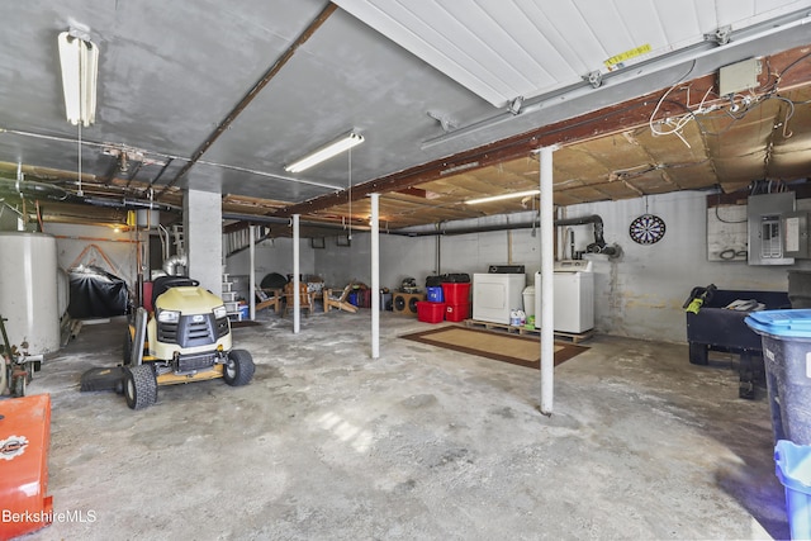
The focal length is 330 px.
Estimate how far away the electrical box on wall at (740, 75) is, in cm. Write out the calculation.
Edges: (717, 82), (762, 71)
Actual size ~ 26.4 cm
Apparent size = sqrt((762 - 717)**2 + (82 - 71)**2) = 46 px
Distance from the camera = focal length * actual size / apparent size = 330 * 26.4 / 46 = 189.4 cm
